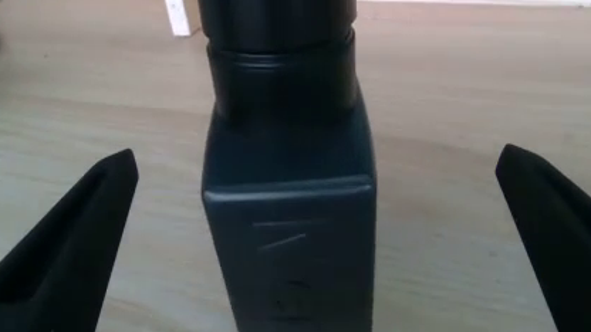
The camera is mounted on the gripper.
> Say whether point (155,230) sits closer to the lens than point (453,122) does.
Yes
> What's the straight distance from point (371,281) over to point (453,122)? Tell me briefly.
Estimated: 19.8 cm.
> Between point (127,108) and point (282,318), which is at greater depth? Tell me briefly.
Point (127,108) is deeper.
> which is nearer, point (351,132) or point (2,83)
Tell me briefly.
The closer one is point (351,132).
